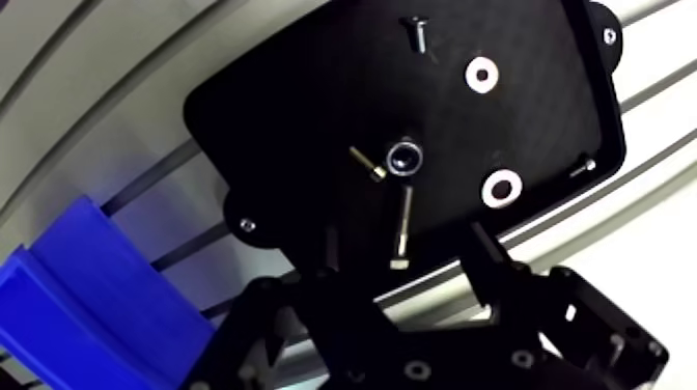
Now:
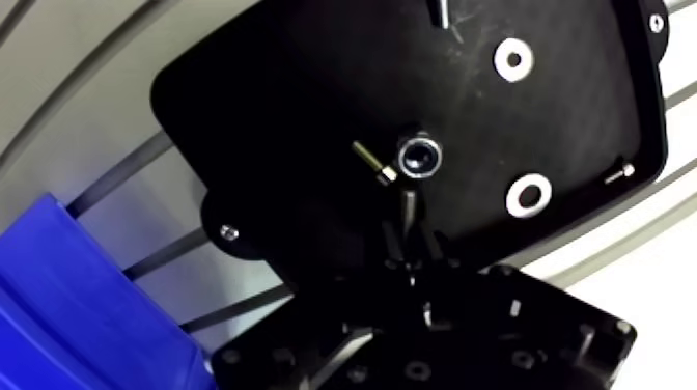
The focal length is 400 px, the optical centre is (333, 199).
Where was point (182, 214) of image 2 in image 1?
[206, 210]
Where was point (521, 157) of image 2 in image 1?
[492, 156]
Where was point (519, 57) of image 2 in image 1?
[486, 73]
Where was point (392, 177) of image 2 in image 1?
[382, 175]
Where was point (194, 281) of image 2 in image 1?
[215, 269]
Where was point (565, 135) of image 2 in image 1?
[531, 136]
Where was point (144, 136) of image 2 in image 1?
[175, 143]
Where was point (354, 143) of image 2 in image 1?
[350, 148]
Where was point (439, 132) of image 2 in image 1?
[420, 137]
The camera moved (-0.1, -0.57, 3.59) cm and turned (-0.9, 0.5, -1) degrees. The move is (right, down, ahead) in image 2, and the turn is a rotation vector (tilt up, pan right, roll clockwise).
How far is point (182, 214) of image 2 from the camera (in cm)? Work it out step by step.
In image 1: (206, 210)
Lens distortion: too large to triangulate
Estimated depth ≈ 18.6 cm
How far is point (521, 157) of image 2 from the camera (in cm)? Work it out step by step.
In image 1: (492, 156)
Lens distortion: too large to triangulate
Estimated depth ≈ 16.5 cm
